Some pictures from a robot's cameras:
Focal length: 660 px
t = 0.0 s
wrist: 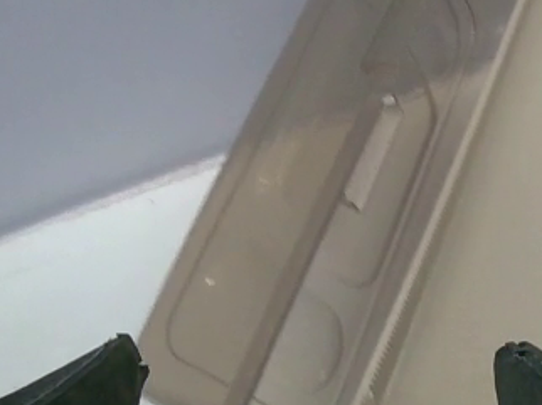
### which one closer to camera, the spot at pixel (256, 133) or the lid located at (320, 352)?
lid located at (320, 352)

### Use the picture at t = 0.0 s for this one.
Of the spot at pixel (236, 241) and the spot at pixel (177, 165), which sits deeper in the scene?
spot at pixel (177, 165)

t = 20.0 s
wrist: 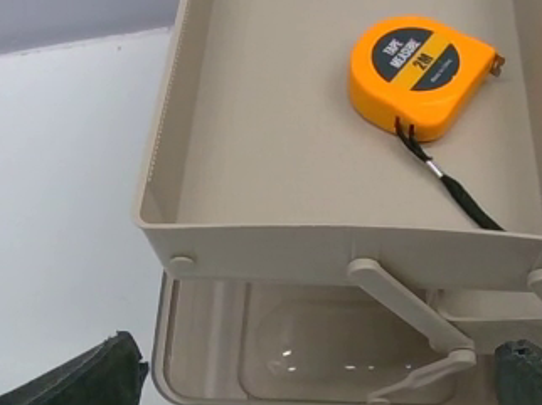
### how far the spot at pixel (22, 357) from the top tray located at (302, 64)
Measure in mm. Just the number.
285

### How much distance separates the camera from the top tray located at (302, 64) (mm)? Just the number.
332

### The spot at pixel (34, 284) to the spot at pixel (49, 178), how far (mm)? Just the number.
94

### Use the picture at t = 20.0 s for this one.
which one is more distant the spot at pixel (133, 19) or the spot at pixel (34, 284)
spot at pixel (133, 19)

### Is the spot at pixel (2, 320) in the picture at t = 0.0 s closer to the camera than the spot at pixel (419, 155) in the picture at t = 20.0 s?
nope

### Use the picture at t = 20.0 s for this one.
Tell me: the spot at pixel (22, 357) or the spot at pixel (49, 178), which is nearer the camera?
spot at pixel (22, 357)

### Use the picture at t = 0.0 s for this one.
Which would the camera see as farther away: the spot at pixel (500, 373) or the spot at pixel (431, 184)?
spot at pixel (431, 184)

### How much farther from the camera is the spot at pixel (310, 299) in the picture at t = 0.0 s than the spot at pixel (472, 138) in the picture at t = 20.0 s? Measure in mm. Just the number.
46

